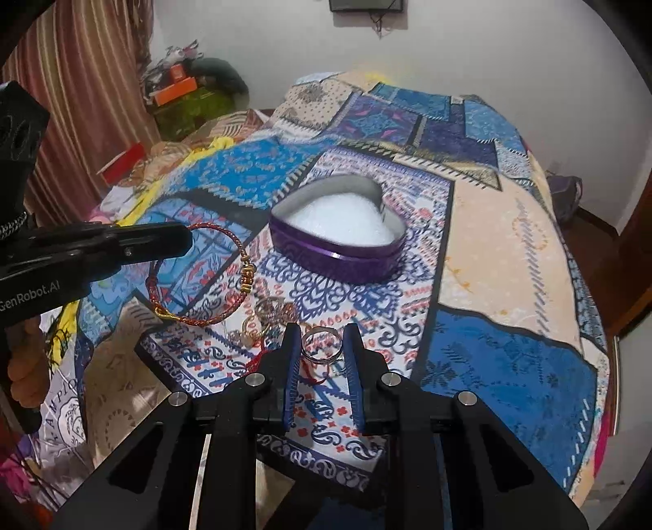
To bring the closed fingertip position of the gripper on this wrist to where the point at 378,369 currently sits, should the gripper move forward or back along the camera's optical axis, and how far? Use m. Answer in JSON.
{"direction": "back", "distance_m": 0.044}

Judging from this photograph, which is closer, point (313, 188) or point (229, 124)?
point (313, 188)

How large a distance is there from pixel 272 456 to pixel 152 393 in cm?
8.3

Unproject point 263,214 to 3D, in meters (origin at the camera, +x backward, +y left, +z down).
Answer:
(-0.250, 0.055, -0.057)

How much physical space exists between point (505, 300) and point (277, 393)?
18.6cm

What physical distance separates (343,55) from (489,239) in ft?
4.834

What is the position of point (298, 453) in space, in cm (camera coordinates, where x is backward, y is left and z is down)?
(-9.0, 0.9, 8.2)

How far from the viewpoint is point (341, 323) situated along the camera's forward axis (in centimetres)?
15.3

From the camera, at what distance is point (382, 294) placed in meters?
0.167

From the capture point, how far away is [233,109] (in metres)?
1.525

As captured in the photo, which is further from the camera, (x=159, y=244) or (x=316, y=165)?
(x=316, y=165)

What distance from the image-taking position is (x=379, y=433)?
6.5cm

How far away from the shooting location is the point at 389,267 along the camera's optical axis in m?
0.169

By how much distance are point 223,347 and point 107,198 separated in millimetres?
962

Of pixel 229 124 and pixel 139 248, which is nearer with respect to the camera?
pixel 139 248

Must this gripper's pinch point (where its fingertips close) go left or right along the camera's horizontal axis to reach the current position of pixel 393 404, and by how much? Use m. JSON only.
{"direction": "right", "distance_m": 0.023}

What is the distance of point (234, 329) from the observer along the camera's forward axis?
0.520 ft

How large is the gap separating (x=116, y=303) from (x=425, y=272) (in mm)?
288

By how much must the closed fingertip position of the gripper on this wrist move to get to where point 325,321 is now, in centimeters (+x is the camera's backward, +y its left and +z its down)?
(-2.7, -0.4, -0.4)

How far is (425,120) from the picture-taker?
0.551 metres

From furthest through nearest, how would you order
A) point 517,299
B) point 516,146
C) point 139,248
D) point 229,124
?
point 229,124 > point 516,146 > point 517,299 > point 139,248

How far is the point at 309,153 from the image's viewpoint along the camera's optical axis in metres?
0.345

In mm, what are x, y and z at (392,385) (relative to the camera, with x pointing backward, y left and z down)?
(-74, -25, 38)

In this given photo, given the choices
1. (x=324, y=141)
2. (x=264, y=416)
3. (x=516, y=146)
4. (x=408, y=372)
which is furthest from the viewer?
(x=516, y=146)

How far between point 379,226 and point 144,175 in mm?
972

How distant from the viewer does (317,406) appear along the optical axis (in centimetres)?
11.4

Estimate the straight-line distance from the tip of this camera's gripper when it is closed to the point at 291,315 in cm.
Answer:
3.8
